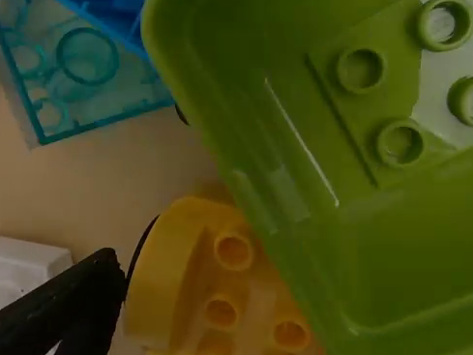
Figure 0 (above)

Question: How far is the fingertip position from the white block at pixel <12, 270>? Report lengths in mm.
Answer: 77 millimetres.

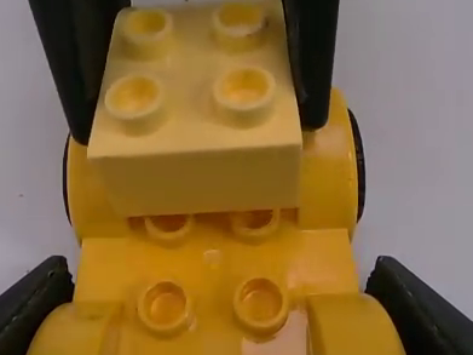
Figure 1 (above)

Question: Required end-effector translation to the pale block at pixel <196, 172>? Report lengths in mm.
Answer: Left 3 millimetres / up 30 millimetres / back 5 millimetres.

